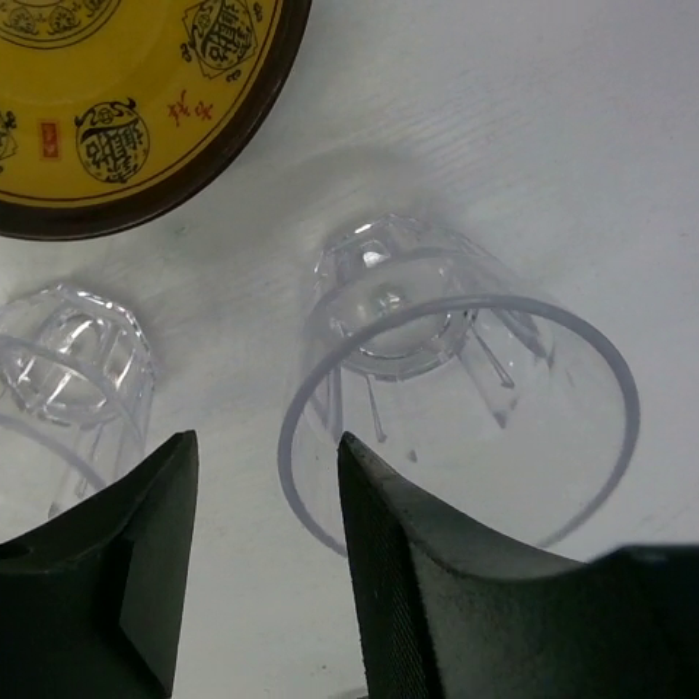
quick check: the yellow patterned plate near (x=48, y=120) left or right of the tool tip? left
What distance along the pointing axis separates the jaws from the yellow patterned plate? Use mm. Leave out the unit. 76
